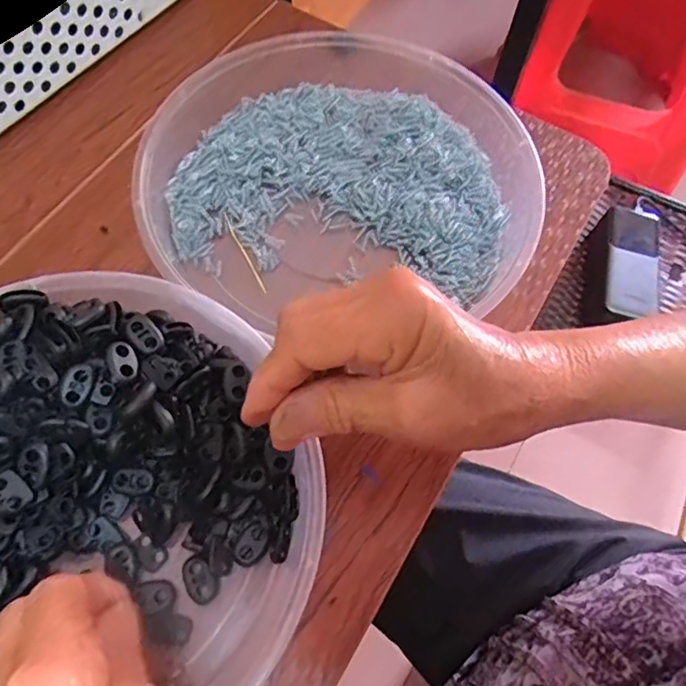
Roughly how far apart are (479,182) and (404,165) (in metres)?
0.050

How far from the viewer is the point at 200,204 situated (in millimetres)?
362

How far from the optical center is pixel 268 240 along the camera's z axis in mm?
358

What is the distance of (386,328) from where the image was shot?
20.2cm

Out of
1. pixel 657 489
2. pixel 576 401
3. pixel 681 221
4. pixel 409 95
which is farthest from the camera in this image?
pixel 657 489

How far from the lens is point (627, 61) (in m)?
1.171

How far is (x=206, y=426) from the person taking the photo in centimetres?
27.8

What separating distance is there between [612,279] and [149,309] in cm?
44.4

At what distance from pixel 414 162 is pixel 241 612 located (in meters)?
0.283

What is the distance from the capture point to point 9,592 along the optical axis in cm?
25.5

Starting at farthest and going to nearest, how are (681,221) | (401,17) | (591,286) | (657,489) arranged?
(401,17) > (657,489) > (681,221) > (591,286)

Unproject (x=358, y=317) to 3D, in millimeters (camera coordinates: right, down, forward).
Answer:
(5, -9, 205)

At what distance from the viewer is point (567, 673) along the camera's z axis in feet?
0.941

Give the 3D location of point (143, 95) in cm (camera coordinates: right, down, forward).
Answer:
(-14.0, -17.4, 41.0)

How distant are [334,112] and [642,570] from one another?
348 millimetres

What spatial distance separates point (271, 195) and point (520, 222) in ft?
0.516

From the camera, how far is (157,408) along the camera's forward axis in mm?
274

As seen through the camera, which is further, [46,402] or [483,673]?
[483,673]

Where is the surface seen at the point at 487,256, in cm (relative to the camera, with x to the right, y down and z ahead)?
(8.9, -5.3, 35.9)

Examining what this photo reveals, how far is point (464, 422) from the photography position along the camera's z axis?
0.692 ft

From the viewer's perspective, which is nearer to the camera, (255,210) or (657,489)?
(255,210)

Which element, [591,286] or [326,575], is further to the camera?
[591,286]

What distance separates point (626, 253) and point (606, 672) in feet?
1.335
